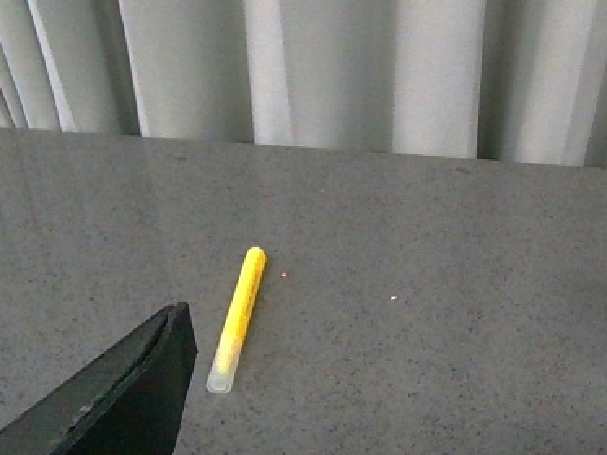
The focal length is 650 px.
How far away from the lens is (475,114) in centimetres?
62.6

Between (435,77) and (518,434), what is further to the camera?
(435,77)

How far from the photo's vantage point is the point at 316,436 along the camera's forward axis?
387 mm

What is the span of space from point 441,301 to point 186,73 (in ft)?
1.177

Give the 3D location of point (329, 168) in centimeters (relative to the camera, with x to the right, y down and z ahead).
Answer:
(2.7, -5.9, 64.7)

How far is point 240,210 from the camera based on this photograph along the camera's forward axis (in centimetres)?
58.7

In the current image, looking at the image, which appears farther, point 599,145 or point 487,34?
point 599,145

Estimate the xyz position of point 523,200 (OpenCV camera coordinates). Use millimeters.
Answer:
(206, -25, 589)

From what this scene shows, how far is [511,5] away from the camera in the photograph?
0.586 metres

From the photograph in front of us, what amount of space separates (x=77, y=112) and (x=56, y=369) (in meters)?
0.344

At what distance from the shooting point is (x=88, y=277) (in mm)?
521

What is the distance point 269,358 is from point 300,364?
0.070 feet

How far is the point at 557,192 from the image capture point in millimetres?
598

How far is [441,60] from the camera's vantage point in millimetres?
592

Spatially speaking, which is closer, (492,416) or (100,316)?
(492,416)

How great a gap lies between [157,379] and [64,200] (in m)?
0.559

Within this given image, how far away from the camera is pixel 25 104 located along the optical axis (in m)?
0.705

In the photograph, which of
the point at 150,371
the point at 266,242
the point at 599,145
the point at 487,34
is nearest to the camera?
the point at 150,371

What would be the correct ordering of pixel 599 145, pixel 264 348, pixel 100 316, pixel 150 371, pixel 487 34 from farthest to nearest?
pixel 599 145 > pixel 487 34 > pixel 100 316 > pixel 264 348 > pixel 150 371

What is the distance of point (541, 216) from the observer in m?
0.564

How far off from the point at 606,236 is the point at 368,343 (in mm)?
245

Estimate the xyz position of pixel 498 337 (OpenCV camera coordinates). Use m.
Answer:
(0.136, 0.077, 0.445)

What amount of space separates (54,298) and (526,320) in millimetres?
343
